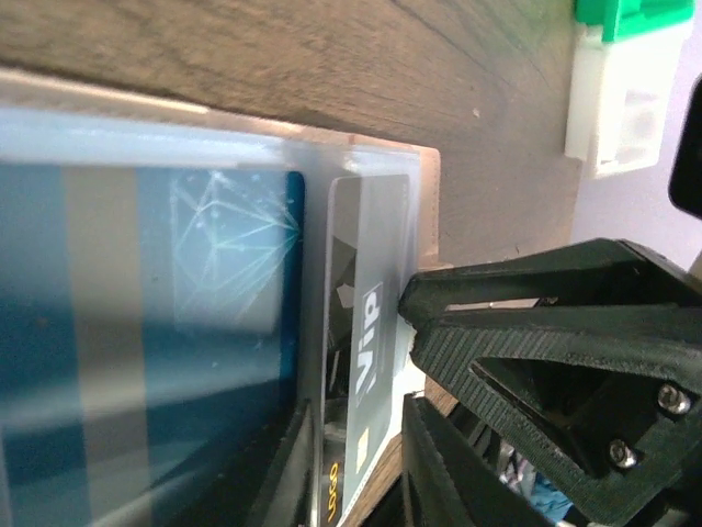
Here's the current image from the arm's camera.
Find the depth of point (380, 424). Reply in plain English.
Looks like 13.5cm.
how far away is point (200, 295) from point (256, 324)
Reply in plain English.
approx 1.5cm
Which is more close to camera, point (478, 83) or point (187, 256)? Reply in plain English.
Looks like point (187, 256).
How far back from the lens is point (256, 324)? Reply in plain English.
The camera is 7.9cm from point (256, 324).
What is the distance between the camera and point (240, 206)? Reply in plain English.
Estimated at 7.1cm.
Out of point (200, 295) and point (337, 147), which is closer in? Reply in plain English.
Point (200, 295) is in front.
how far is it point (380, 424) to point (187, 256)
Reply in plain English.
roughly 9.4cm
